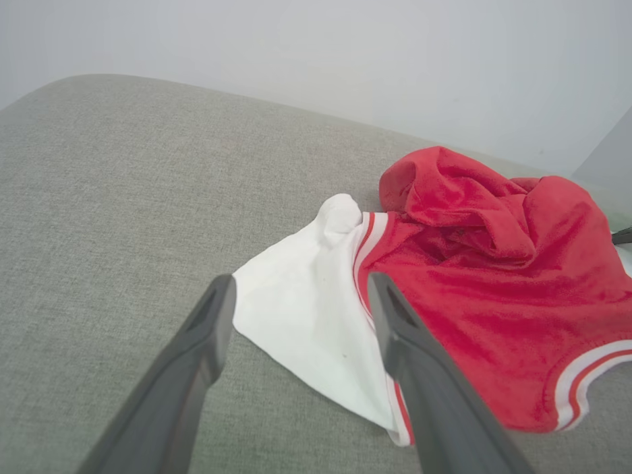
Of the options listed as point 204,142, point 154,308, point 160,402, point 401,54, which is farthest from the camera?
point 401,54

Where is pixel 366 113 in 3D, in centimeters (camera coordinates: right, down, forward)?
(9.6, -23.6, 62.6)

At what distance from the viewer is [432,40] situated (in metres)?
0.536

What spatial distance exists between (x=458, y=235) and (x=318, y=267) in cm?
9.6

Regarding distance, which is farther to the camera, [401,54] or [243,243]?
[401,54]

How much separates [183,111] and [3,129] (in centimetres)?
16.8

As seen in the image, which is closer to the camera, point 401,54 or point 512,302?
point 512,302

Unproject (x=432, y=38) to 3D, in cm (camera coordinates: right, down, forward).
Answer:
(19.2, -32.8, 53.4)

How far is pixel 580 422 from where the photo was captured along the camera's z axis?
0.193 meters

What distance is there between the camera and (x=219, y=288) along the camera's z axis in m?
0.095

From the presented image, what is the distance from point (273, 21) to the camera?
50.7 cm

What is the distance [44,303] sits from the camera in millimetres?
181

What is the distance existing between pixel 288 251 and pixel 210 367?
5.86 inches

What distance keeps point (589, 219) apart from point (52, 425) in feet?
1.114

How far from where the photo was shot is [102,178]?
25.6cm

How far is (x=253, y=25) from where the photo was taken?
20.01 inches

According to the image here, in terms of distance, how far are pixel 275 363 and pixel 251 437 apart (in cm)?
3.7

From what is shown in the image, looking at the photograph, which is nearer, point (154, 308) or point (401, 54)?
point (154, 308)

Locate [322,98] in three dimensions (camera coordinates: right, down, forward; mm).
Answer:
(11, -255, 601)

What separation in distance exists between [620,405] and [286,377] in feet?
0.702

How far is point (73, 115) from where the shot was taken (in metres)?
0.320

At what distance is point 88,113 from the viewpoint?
326mm

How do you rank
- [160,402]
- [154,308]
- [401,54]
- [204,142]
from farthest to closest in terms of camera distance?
[401,54] → [204,142] → [154,308] → [160,402]
